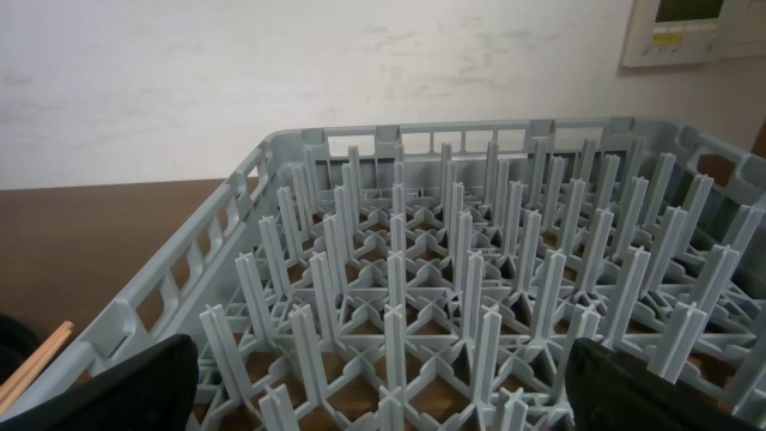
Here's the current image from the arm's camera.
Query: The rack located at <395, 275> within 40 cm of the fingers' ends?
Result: Yes.
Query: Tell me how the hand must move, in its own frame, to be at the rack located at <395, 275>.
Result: 1.0 cm to the right / 7.9 cm down / 15.6 cm forward.
